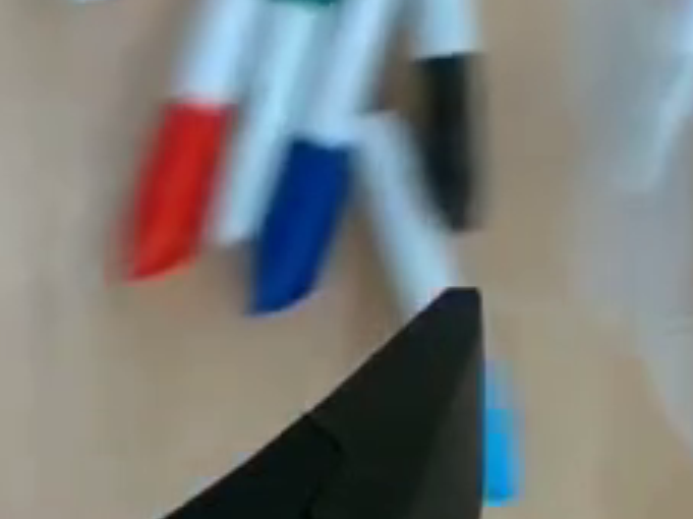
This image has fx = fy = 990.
i need the depth for the spot at pixel (x=685, y=157)
In meters, please. Answer in JSON. Answer: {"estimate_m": 0.218}
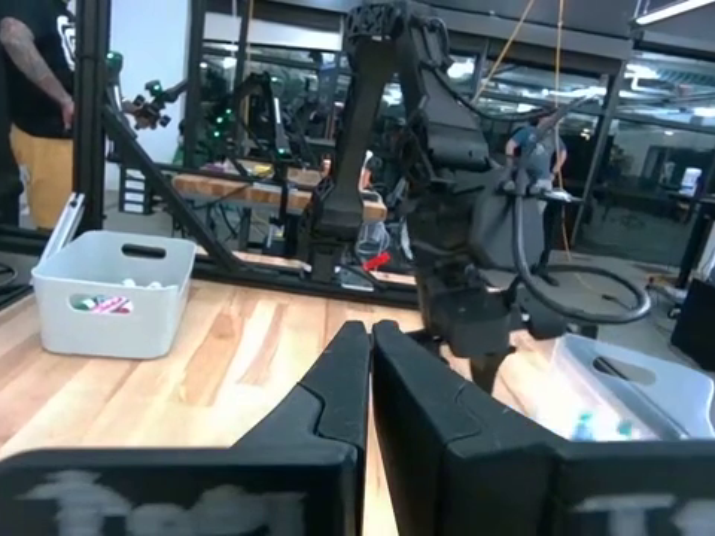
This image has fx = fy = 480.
i need the depth for the spot at pixel (x=437, y=496)
In meters, please. Answer in JSON. Answer: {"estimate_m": 0.068}
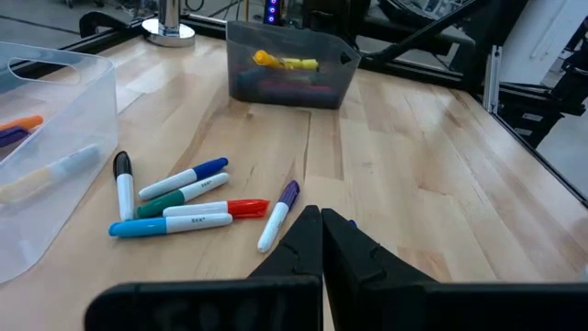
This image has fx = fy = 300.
i need the depth for the spot at pixel (x=498, y=155)
In meters, please. Answer in JSON. Answer: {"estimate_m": 0.489}
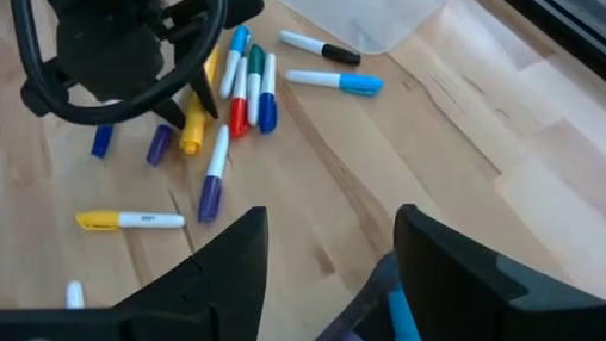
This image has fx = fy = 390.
i need the depth for the spot at pixel (x=334, y=135)
In meters, please. Answer in JSON. Answer: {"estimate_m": 0.323}
